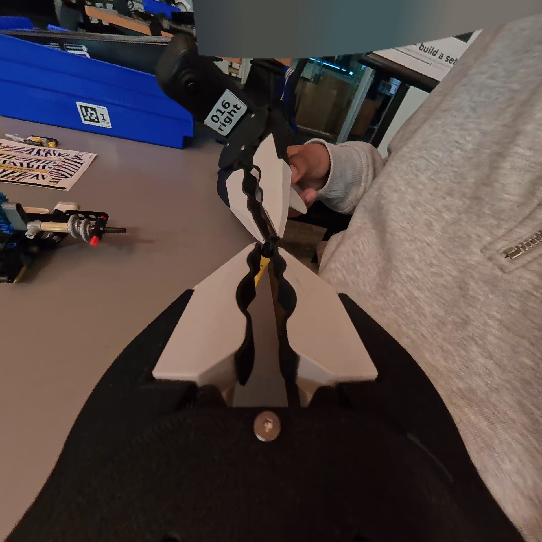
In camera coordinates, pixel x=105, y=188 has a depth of 28.9 centimeters.
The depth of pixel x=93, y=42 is 33.8 centimeters.
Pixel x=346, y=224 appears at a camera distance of 35.4 centimeters.
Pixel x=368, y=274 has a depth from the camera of 19.8 centimeters.
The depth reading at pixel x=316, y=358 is 6.9 centimeters.
